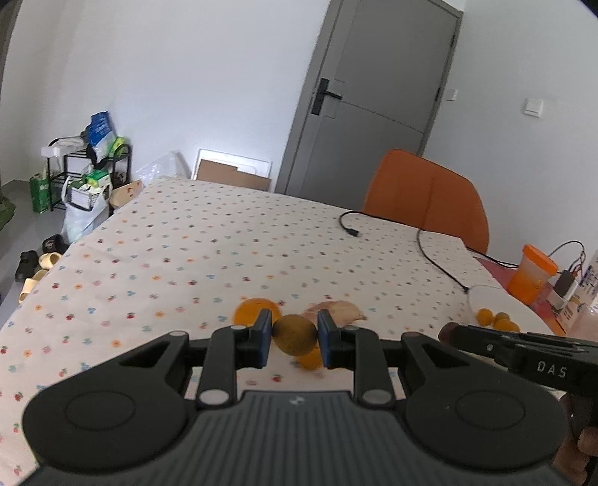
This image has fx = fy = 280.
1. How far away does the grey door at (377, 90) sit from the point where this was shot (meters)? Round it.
1.45
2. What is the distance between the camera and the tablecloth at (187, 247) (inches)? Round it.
12
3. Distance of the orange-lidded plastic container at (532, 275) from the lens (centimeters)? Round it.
42
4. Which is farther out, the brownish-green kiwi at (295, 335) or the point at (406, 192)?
point at (406, 192)
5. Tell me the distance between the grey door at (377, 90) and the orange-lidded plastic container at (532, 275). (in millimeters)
1458
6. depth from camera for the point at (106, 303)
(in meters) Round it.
0.20
